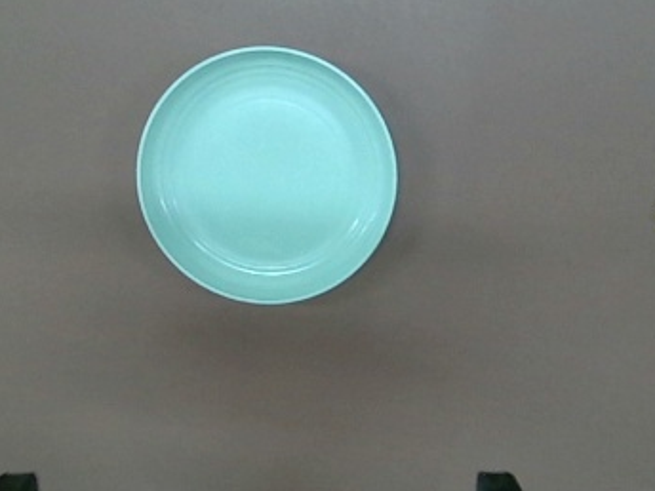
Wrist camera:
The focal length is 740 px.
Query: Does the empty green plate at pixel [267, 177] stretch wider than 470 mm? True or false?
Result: False
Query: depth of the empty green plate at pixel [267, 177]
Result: 58 cm
